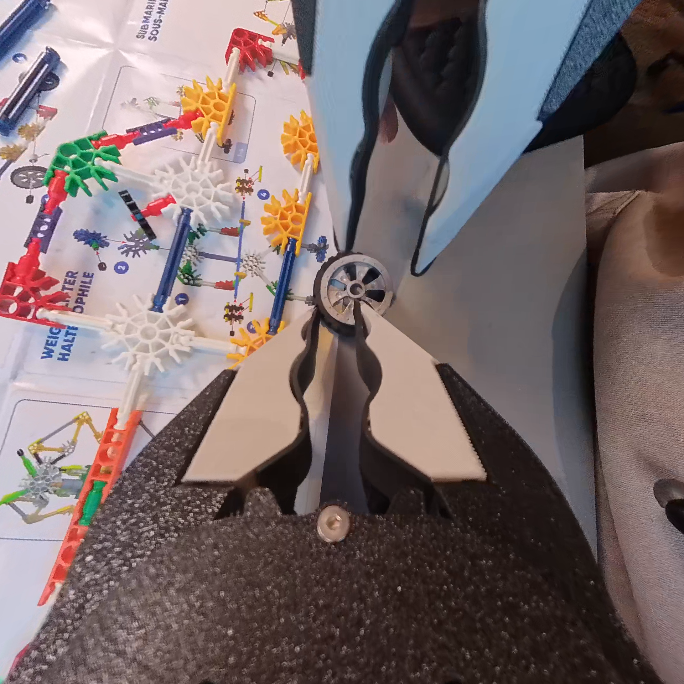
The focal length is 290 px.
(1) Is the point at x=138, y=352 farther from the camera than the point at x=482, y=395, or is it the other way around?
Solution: The point at x=482, y=395
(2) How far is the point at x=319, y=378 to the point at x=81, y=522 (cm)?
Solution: 11.3 cm
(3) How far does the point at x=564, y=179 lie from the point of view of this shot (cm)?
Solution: 19.8 cm
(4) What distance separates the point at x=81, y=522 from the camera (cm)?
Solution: 11.6 cm
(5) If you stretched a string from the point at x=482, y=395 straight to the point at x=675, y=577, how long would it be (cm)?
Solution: 10.1 cm
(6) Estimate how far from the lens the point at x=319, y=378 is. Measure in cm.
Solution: 15.0 cm
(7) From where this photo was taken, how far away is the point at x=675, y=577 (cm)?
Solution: 12.1 cm
